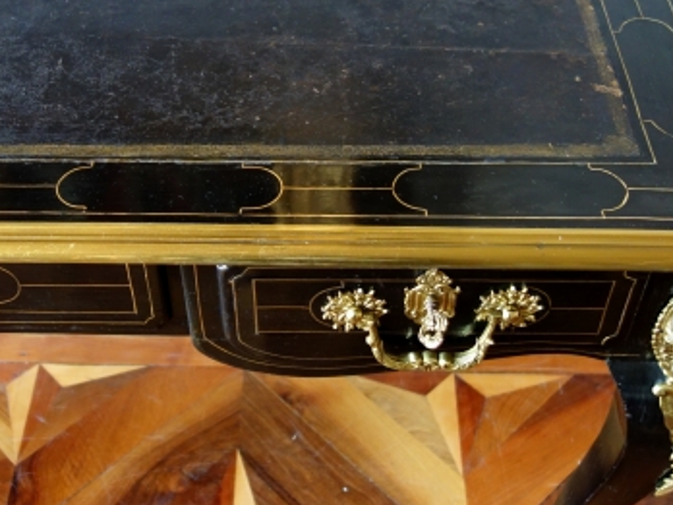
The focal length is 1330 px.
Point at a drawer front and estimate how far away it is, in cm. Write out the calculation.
Position in the image: (316, 347)
Edges: (192, 316), (633, 308)
Size in the image = √((633 - 192)² + (316 - 308)²) = 441 px
Real size ≈ 43.9 cm
Depth = focal length × real size / size in the image = 1330 × 43.9 / 441 = 132.4 cm
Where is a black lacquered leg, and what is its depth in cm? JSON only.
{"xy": [602, 484], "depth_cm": 145.1}
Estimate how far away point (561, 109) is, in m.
1.345
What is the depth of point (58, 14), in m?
1.473
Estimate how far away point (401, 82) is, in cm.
137.8
